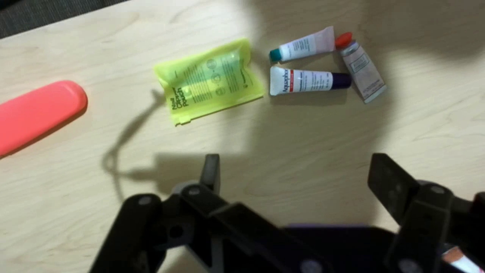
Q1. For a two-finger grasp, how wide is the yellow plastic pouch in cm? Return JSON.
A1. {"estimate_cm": 5.9}

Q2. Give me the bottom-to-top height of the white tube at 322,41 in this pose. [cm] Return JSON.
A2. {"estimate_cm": 1.6}

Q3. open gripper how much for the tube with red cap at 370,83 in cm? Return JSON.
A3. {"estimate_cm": 2.4}

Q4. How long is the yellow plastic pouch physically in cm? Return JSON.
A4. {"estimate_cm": 8.8}

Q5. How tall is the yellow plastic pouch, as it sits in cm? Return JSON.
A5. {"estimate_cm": 1.6}

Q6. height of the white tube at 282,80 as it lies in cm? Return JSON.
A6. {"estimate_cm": 1.9}

